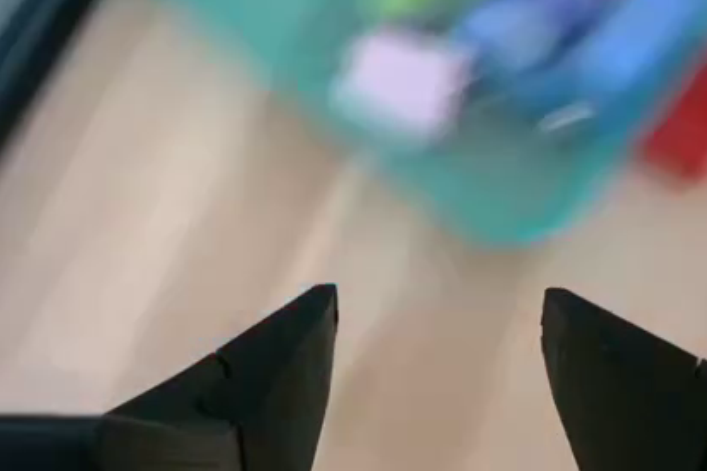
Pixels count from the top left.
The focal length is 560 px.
Query: In a selfie-style mirrored version of this photo, is the red block @ (690, 139) on the right side?
A: no
B: yes
Result: A
Query: Which side of the image centre is crowded by the red block @ (690, 139), left or right?
A: left
B: right
Result: B
